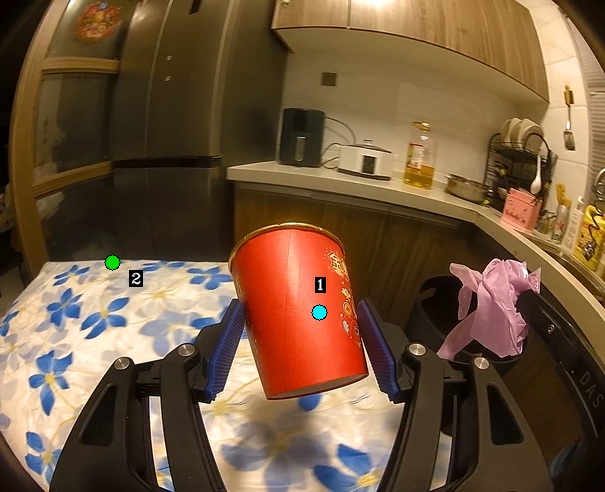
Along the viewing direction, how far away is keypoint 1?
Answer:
around 4 inches
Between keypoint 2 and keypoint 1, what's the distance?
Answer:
around 22 inches
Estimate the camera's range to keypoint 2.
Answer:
around 17 inches
